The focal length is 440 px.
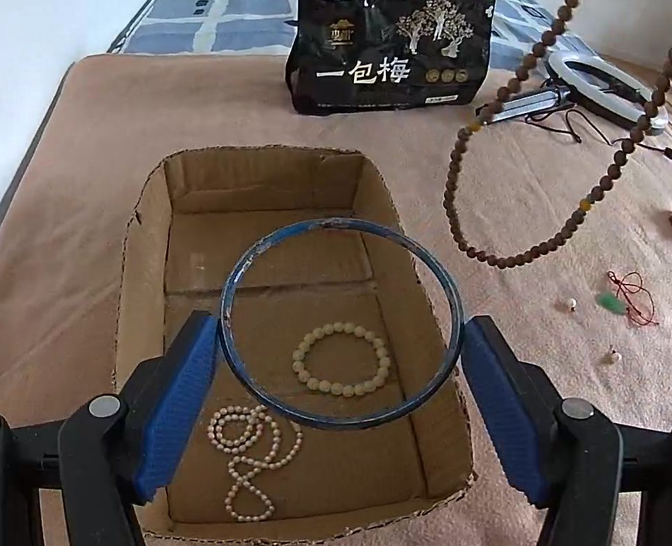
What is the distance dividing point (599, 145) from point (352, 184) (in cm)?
40.1

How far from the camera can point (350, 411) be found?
268mm

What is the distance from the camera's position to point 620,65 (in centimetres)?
162.3

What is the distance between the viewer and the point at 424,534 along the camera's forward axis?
0.23m

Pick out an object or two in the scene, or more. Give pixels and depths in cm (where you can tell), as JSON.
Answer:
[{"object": "wooden bead necklace", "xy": [541, 46]}, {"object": "blue bangle", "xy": [341, 321]}, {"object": "cardboard box", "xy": [145, 229], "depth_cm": 28.1}]

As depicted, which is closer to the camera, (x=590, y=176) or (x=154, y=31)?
(x=590, y=176)

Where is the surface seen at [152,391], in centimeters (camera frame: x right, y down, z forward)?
(-3.7, 2.5, 8.1)

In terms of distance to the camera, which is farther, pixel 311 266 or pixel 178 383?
pixel 311 266

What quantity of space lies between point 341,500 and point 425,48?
1.462 ft

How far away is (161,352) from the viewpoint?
0.894ft

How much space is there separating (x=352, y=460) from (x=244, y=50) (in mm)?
547

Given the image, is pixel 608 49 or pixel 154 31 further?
pixel 608 49

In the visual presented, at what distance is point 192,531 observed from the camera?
0.20 m

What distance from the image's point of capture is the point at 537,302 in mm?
341

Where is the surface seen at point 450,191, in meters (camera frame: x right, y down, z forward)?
(0.107, -0.074, 0.393)

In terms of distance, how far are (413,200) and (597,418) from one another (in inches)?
13.40

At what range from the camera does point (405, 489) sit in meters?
0.24

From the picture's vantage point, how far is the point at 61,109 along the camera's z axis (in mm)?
404
